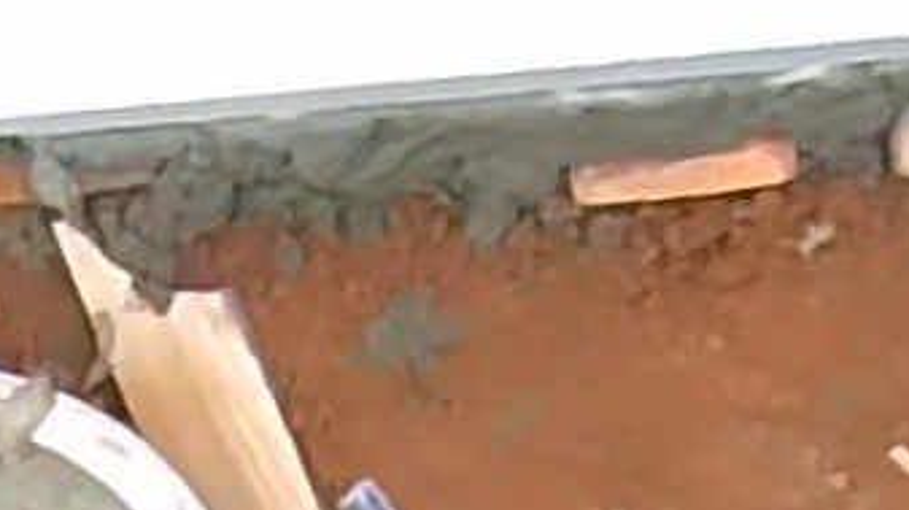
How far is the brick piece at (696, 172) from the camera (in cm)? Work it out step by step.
Edges: (570, 193), (798, 159)
True size ~ 11.2 cm
Apparent size = sqrt((798 - 570)**2 + (193 - 159)**2) = 231 px
Focal length ~ 1880 px
Distance = focal length * true size / apparent size = 1880 * 11.2 / 231 = 91.2 cm
